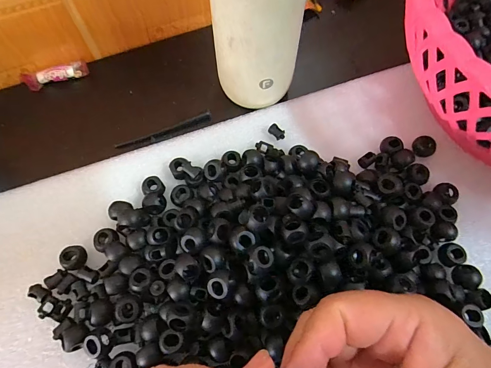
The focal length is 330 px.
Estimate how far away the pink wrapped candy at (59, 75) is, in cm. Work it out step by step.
Edge pixels: (23, 82), (88, 69)
Real size ~ 6.4 cm
Size in the image = sqrt((88 - 23)**2 + (82 - 69)**2) = 66 px
Distance = focal length * real size / size in the image = 330 * 6.4 / 66 = 32.0 cm
